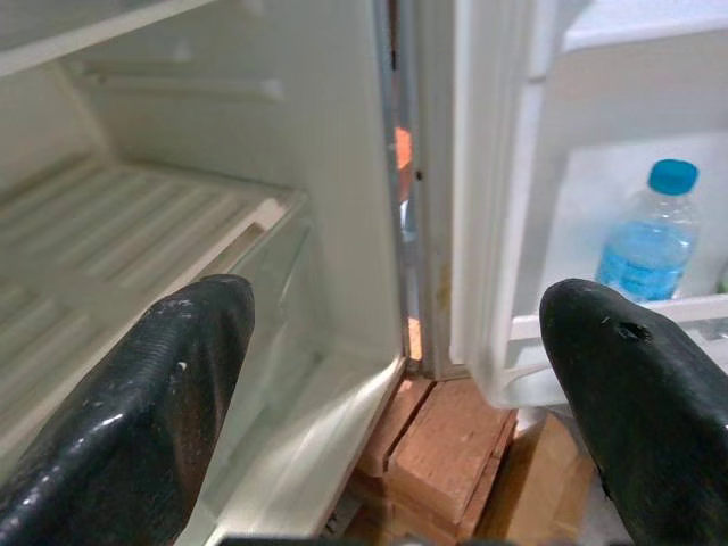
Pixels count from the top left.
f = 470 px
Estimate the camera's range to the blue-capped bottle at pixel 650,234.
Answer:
I'd say 34.5cm.
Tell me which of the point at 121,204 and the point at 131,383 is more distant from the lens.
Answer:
Farther: the point at 121,204
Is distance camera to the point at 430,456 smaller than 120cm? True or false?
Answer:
True.
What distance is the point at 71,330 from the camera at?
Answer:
The camera is 29.0cm from the point at 71,330.
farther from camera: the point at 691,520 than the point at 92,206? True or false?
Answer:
False.
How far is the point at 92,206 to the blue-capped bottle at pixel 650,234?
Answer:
About 45.1cm, straight-line.
